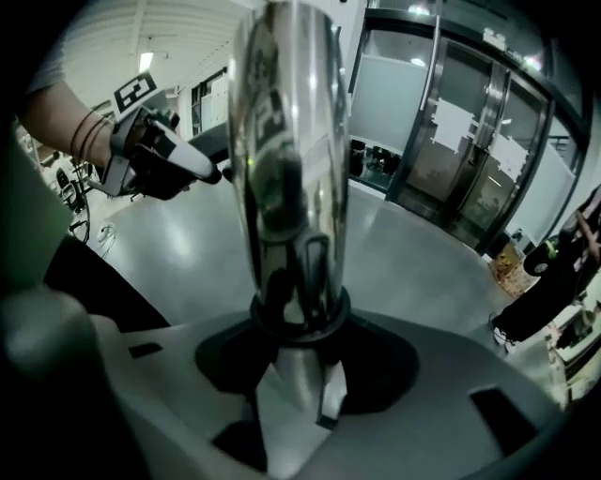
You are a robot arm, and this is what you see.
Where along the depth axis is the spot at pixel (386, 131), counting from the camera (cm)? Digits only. 149.6
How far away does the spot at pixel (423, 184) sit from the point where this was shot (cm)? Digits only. 152.6
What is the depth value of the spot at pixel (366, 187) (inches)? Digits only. 78.3
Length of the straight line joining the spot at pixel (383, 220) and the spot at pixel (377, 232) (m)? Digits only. 0.289
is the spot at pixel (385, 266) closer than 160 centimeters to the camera yes
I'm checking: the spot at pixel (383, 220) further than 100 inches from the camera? no
